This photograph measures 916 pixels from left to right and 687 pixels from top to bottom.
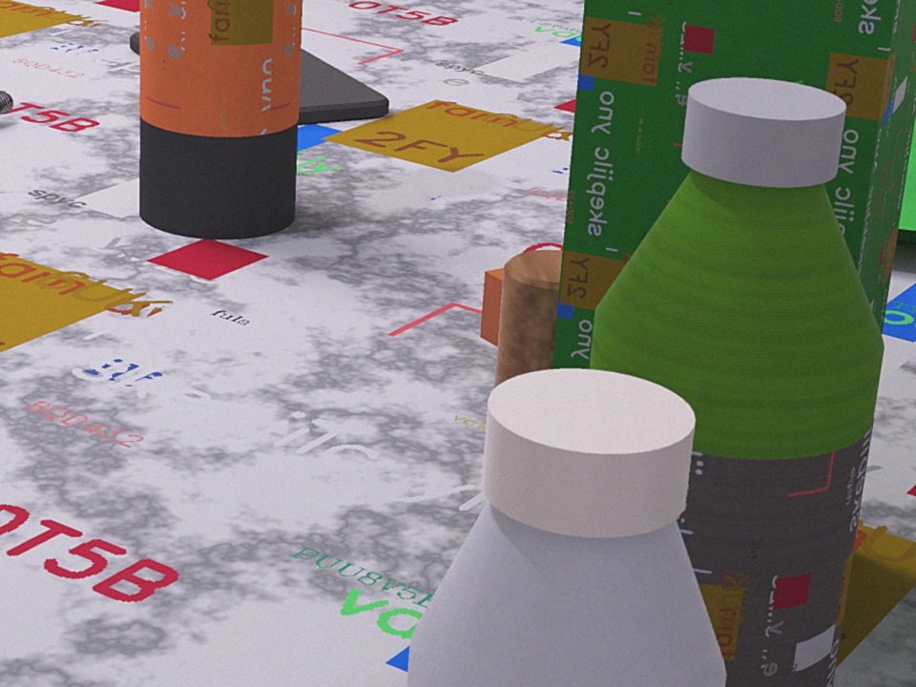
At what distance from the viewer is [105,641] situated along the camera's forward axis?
0.482m

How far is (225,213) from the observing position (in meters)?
0.750

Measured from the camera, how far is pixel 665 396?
0.973ft

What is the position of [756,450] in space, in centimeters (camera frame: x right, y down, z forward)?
(5.6, 2.0, 38.1)

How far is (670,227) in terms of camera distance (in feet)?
1.273

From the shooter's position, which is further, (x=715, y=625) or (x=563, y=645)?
(x=715, y=625)

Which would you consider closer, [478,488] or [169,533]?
[169,533]

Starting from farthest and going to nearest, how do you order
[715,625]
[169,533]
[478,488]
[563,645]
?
[478,488] > [169,533] > [715,625] > [563,645]

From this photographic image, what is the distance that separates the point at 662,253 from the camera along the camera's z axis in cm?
38.7

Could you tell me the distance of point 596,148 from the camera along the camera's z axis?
467 millimetres

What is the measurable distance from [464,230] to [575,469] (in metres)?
0.507

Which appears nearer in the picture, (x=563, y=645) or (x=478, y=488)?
(x=563, y=645)

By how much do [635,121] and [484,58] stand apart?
58.5cm

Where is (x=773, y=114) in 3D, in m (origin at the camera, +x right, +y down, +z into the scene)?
(0.059, -0.043, 0.374)

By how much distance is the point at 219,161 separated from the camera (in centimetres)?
74.2

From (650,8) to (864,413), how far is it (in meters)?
0.113

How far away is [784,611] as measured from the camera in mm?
396

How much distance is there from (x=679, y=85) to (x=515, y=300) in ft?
0.345

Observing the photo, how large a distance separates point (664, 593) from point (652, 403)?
0.028 m

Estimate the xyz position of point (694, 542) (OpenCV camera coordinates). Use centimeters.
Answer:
(4.6, 3.8, 38.9)

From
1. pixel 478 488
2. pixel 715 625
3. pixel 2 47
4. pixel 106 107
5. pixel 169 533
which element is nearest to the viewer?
pixel 715 625

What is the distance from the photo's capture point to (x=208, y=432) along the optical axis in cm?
59.5
